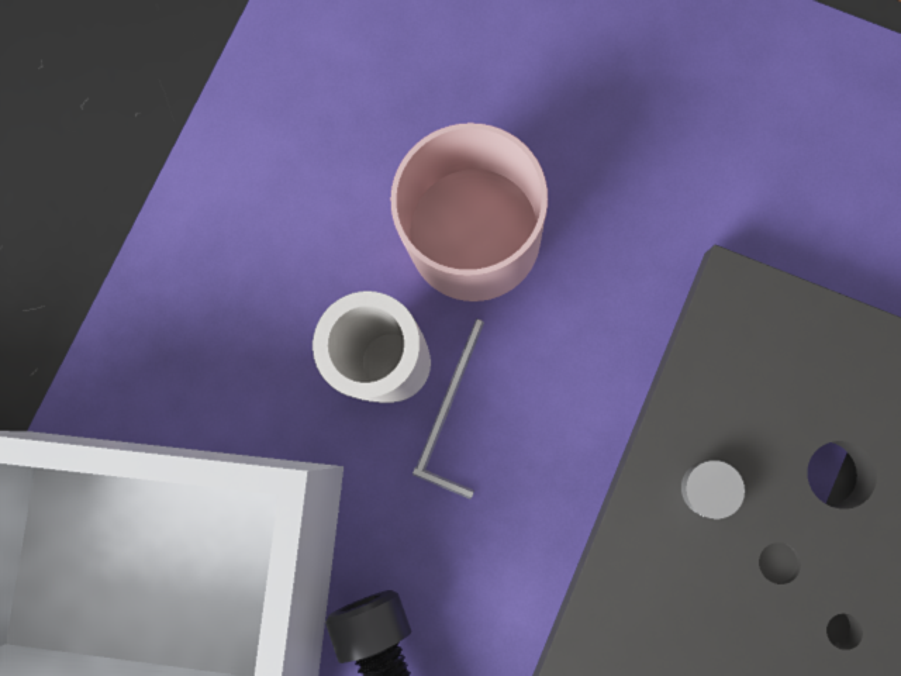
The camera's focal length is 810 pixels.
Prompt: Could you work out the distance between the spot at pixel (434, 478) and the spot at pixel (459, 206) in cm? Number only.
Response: 9.3

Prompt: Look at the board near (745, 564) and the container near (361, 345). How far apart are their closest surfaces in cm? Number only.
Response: 7.0

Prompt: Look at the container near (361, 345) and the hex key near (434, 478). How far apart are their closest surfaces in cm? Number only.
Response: 0.8

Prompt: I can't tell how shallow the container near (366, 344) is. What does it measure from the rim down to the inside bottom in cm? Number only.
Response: 5.0

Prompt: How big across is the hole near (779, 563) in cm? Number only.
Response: 1.3

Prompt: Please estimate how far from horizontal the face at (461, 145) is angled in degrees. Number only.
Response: 90

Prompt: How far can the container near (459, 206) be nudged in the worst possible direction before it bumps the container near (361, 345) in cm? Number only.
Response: 1.5

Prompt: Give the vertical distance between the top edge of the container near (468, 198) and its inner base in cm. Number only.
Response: 3.7

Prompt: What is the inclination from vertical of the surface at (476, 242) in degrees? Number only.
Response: 90

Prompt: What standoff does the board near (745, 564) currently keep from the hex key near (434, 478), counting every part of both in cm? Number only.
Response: 4.1

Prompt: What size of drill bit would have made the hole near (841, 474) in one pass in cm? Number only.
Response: 2.1

